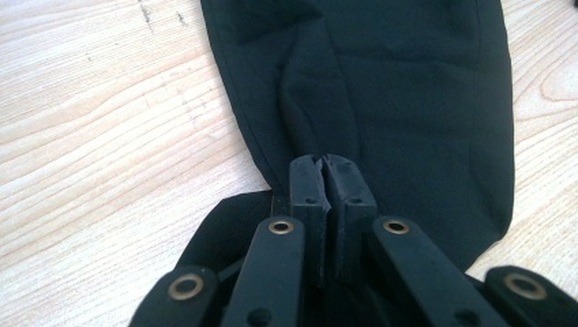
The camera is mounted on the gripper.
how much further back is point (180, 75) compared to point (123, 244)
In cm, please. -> 4.6cm.
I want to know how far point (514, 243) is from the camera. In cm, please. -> 12.1cm.
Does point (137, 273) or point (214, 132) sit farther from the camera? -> Point (214, 132).
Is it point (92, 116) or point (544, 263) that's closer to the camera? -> Point (544, 263).
